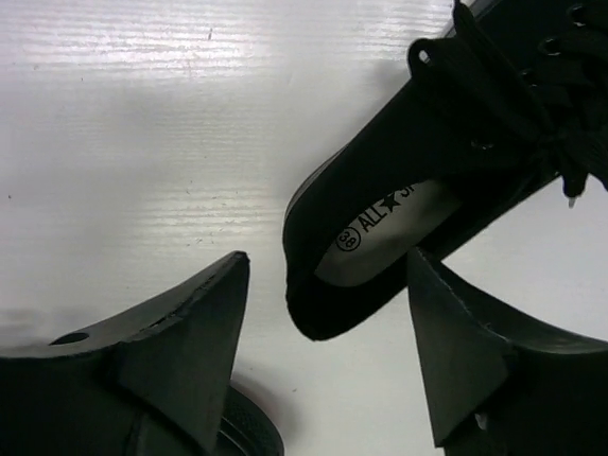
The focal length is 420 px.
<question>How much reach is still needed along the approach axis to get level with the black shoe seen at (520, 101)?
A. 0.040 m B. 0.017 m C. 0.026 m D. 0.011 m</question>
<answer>A.</answer>
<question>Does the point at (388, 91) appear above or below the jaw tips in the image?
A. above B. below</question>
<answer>A.</answer>
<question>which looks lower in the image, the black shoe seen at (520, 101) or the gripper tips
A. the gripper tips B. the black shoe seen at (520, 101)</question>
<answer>A.</answer>
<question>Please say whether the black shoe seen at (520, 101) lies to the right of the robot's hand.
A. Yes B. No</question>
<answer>A.</answer>
